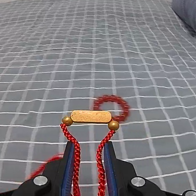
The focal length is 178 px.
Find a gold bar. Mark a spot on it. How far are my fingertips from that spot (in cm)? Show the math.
Where the fingertips would meet: at (93, 152), depth ~ 12.9 cm
Gold bar: at (90, 116), depth ~ 12.7 cm
Ahead = object depth - fingertip depth = 12.7 - 12.9 = -0.2 cm
Right of the fingertips ~ -0.2 cm
Down from the fingertips ~ -2.7 cm
Total distance = sqrt(ahead**2 + right**2 + down**2) = sqrt((-0.2)**2 + (-0.2)**2 + (-2.7)**2) = 2.7 cm
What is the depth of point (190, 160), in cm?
25.3
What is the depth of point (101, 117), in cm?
12.7
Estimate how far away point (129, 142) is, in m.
0.28
